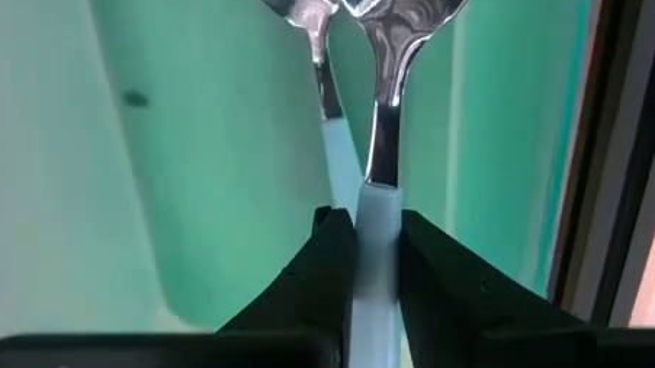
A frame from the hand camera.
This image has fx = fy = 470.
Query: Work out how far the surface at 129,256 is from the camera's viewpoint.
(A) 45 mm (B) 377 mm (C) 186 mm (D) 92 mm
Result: C
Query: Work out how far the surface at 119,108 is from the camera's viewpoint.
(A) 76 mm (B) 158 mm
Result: B
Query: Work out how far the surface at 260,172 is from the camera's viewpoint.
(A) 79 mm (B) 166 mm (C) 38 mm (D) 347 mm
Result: B
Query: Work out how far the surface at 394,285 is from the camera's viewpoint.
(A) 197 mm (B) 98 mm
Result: B
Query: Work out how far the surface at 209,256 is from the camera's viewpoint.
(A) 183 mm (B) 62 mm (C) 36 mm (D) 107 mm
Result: A
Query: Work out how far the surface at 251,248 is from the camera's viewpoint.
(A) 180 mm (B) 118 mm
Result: A
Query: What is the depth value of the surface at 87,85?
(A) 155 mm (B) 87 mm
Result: A
